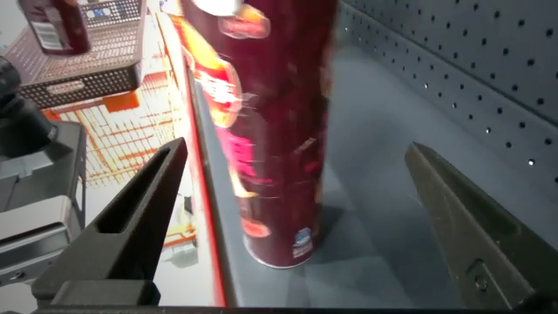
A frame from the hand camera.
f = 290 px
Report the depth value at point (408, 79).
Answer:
41.2cm
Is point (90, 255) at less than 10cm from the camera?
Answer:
yes
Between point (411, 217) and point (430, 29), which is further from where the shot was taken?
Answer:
point (430, 29)
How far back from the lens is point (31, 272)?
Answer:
36.6cm
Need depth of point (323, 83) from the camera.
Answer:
12.8cm
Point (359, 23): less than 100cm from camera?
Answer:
yes
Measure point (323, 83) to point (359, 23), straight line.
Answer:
43.5cm
